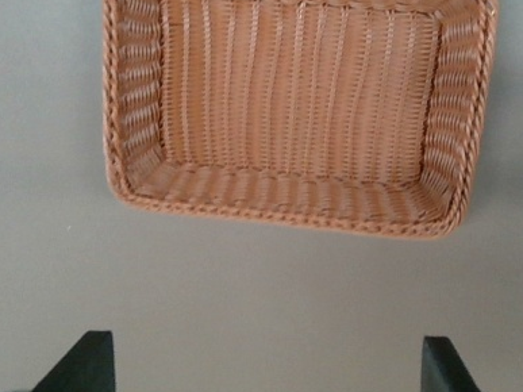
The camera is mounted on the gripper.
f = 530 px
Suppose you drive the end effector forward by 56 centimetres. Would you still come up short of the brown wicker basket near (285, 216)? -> No.
